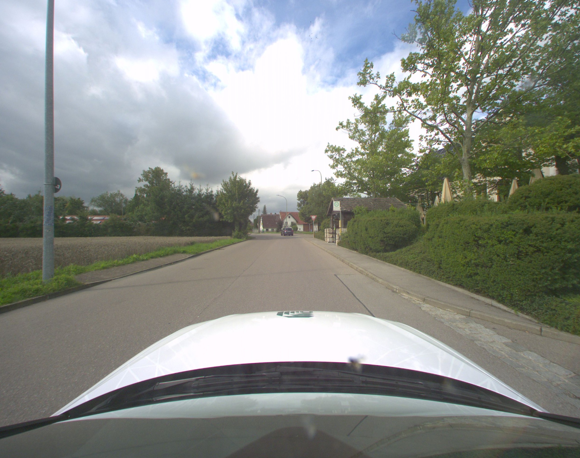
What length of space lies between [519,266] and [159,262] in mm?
11852

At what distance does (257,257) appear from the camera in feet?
38.5

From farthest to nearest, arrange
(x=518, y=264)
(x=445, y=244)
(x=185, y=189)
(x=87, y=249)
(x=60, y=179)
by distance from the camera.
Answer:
(x=185, y=189)
(x=87, y=249)
(x=60, y=179)
(x=445, y=244)
(x=518, y=264)

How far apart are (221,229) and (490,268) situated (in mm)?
34777

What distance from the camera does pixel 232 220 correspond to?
32.3m

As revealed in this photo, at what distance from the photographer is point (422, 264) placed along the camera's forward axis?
6.03 m

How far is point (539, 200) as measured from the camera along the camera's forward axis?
4.19m

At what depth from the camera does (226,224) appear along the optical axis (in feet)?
117

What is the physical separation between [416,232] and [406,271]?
2.03m

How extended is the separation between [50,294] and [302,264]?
724 centimetres

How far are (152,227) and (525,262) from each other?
38424 mm

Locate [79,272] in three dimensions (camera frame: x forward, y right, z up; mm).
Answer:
(7185, -6781, -1374)

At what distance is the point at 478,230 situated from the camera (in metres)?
4.05

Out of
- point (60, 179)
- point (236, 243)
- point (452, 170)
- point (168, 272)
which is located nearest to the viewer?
point (60, 179)

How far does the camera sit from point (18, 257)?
21.9 ft

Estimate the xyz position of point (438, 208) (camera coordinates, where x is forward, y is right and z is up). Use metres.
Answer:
(8.45, 5.73, 0.77)

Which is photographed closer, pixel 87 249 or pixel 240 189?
pixel 87 249

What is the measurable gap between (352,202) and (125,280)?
49.5 ft

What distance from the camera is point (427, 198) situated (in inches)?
959

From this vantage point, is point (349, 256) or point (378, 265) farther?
point (349, 256)

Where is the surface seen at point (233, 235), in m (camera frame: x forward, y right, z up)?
(31.53, -8.09, -0.90)

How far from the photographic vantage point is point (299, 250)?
49.1ft

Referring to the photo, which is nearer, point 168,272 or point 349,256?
point 168,272
